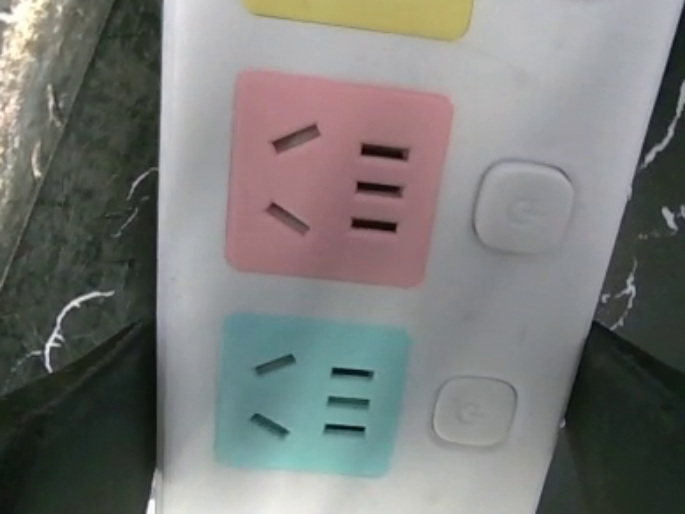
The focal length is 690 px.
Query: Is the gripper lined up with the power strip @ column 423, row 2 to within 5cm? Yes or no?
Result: no
